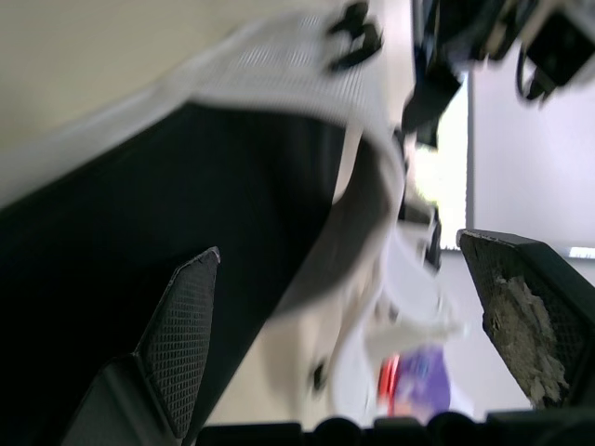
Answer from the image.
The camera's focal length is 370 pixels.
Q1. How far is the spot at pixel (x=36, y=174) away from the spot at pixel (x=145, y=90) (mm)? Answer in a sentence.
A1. A straight line from the spot at pixel (x=36, y=174) to the spot at pixel (x=145, y=90) would be 46 millimetres long.

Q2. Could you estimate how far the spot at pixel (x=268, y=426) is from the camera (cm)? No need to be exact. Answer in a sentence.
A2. The estimated depth of the spot at pixel (x=268, y=426) from the camera is 6 centimetres.

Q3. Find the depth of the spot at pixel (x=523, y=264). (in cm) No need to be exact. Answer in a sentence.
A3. In camera coordinates, the spot at pixel (x=523, y=264) has a depth of 7 centimetres.

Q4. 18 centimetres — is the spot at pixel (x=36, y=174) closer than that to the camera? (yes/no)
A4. yes

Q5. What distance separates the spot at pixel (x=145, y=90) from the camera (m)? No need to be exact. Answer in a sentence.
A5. From where the picture was taken, the spot at pixel (x=145, y=90) is about 0.11 metres away.

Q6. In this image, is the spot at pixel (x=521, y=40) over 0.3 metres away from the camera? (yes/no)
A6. no

